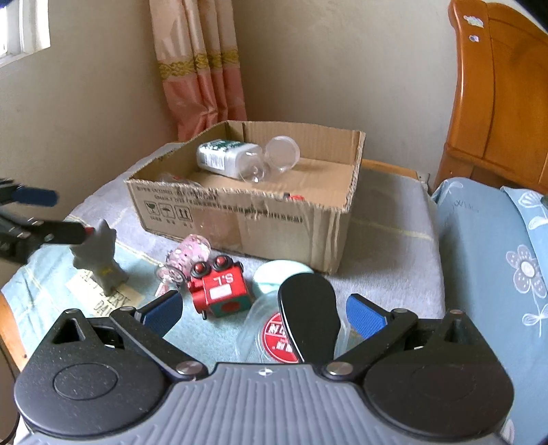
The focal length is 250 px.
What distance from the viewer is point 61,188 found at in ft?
1.611

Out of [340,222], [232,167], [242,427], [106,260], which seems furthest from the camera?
[232,167]

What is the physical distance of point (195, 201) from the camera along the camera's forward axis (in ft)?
0.795

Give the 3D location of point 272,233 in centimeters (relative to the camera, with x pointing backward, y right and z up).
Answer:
(-23.2, 0.7, 0.1)

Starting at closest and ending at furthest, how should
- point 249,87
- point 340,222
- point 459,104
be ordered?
point 340,222 → point 459,104 → point 249,87

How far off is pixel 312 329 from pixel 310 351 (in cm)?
1.5

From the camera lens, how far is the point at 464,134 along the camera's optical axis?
0.508 metres

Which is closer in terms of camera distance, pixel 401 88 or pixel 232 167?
pixel 232 167

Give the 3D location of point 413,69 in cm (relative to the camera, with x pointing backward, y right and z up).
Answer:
(-60.2, 48.8, 54.5)

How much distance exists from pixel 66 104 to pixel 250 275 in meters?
0.628

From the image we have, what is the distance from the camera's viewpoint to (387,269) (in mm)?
247

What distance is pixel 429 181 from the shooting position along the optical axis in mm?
822

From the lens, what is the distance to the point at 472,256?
14.66 inches

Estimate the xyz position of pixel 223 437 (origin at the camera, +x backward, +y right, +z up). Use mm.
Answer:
(-35, -7, -37)

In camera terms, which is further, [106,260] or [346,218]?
[106,260]

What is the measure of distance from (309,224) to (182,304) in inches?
4.89

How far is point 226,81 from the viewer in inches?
27.18

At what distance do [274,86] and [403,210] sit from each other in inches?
30.43

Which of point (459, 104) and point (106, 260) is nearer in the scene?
point (106, 260)

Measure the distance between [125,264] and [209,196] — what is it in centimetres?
14.2

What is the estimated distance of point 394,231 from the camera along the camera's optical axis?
0.290m

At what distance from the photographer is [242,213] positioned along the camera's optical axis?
0.230 metres

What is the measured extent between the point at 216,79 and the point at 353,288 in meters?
0.704
